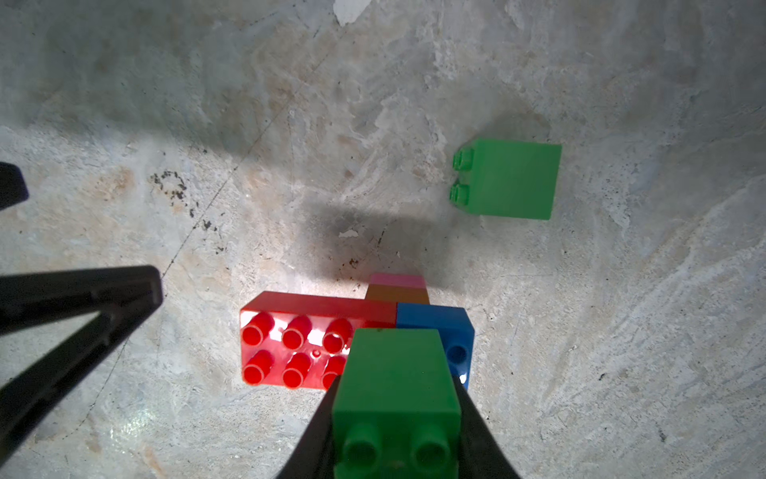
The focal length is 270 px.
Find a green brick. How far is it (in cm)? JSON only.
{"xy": [395, 406], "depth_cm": 6.4}
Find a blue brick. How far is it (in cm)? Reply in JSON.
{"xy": [416, 316], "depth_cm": 11.1}
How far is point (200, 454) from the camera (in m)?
0.188
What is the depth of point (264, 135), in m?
0.153
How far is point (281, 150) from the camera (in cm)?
15.4
